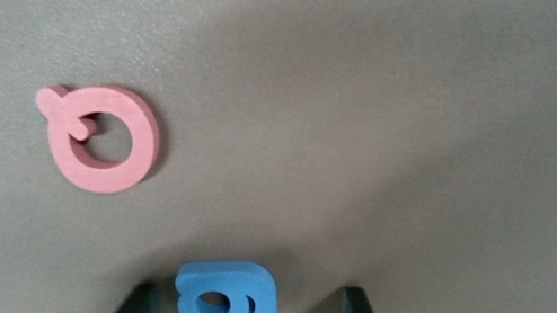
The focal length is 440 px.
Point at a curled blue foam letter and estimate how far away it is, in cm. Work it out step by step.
Pixel: (247, 287)
Endpoints: (178, 300), (275, 294)
Size in the image = √((275 − 178)² + (300 − 294)²) = 97 px
Real size ≈ 3.2 cm
Distance = focal length × real size ÷ size in the image = 440 × 3.2 ÷ 97 = 14.5 cm
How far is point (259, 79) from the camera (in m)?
0.133
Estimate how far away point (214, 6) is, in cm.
12.8
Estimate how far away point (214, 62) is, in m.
0.132
